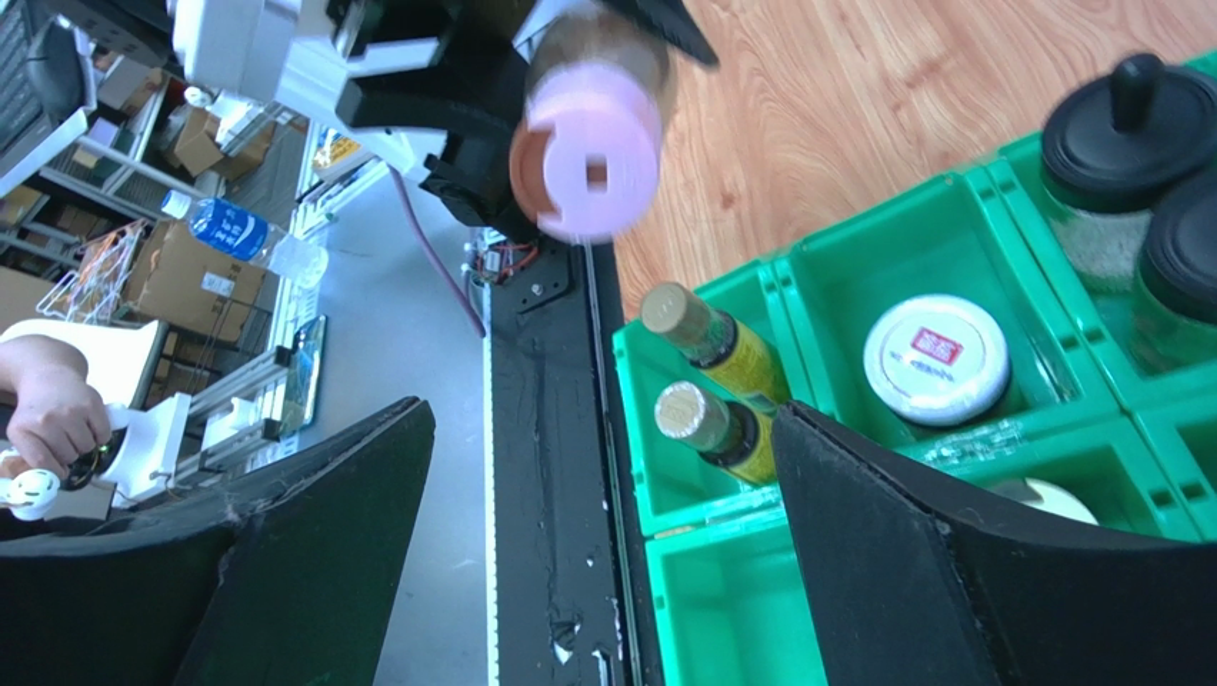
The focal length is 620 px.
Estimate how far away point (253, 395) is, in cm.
90.6
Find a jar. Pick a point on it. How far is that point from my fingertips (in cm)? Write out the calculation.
Where the fingertips would meet: at (598, 411), depth ~ 14.9 cm
Jar: at (1130, 129), depth ~ 25.6 cm
Ahead = object depth - fingertip depth = 25.6 - 14.9 = 10.7 cm
Right of the fingertips ~ 22.2 cm
Down from the fingertips ~ -10.5 cm
Straight-line distance = sqrt(ahead**2 + right**2 + down**2) = sqrt(10.7**2 + 22.2**2 + (-10.5)**2) = 26.8 cm
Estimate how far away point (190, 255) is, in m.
2.94
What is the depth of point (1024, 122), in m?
0.40
